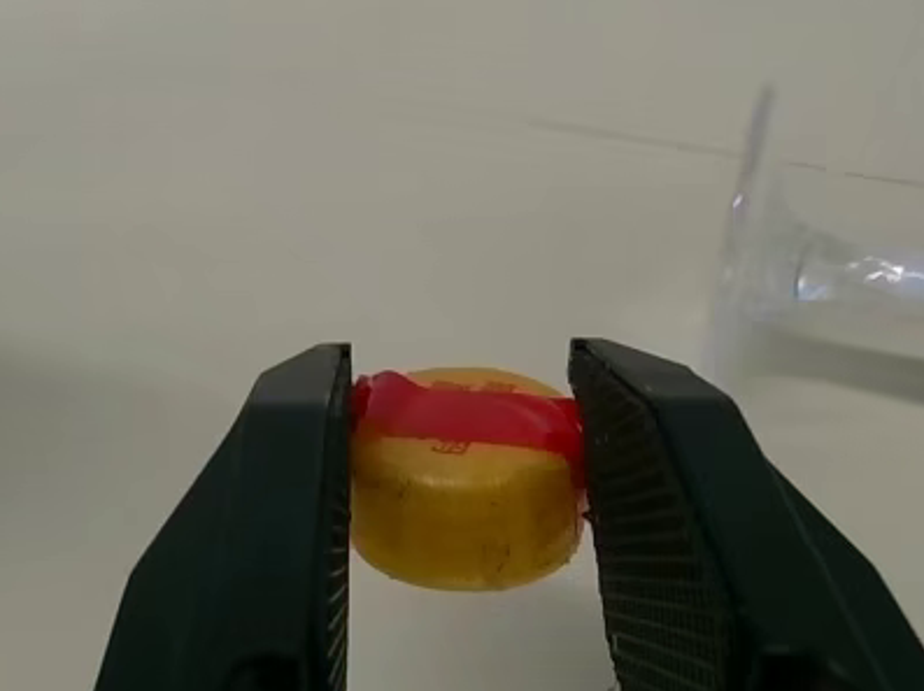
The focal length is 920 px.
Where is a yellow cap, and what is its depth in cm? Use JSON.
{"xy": [466, 475], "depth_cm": 8.7}
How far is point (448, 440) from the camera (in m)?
0.090
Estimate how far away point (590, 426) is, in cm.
9.0
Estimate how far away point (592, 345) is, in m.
0.094
